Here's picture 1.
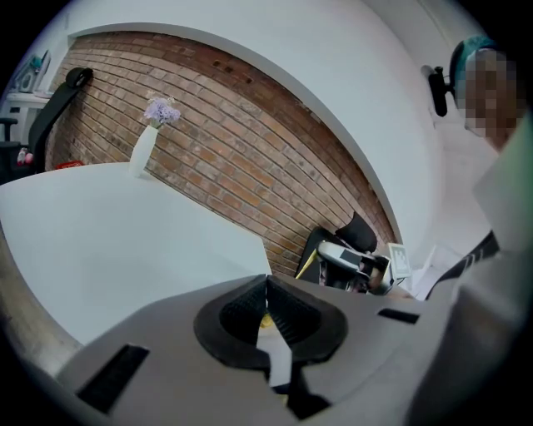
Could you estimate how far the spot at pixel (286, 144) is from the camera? 0.573 m
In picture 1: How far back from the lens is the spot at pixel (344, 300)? 0.061 m
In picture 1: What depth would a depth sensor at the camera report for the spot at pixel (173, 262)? 0.253 m
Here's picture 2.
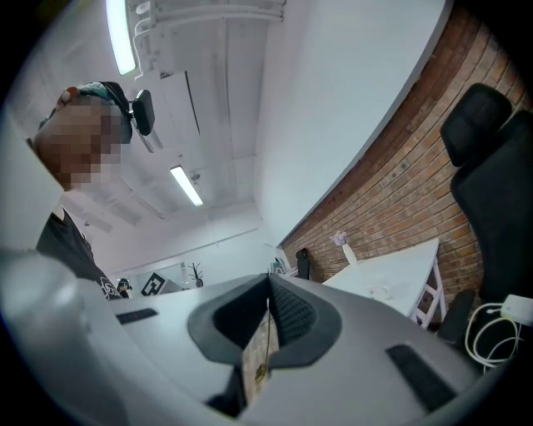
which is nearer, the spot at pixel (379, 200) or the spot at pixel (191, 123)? the spot at pixel (379, 200)
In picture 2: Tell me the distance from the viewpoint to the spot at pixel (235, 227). 3.619 m
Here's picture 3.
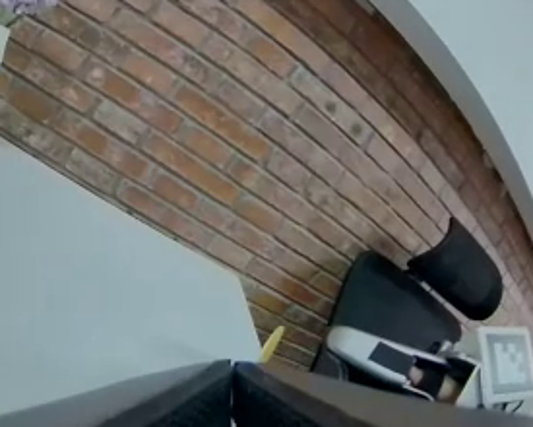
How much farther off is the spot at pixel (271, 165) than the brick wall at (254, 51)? 0.088 m
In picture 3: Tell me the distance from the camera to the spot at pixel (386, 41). 0.641 m
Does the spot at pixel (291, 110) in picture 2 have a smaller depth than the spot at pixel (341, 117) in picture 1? no
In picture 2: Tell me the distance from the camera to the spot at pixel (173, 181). 2.480 m
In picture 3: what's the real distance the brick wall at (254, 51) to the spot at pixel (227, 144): 0.209 m
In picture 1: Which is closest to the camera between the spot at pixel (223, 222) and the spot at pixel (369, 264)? the spot at pixel (369, 264)
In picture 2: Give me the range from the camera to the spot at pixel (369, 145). 0.606 m
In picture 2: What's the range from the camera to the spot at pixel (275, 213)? 2.490 m
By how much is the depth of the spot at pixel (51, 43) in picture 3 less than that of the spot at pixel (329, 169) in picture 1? 0.201 m
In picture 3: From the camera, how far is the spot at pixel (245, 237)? 0.706 m
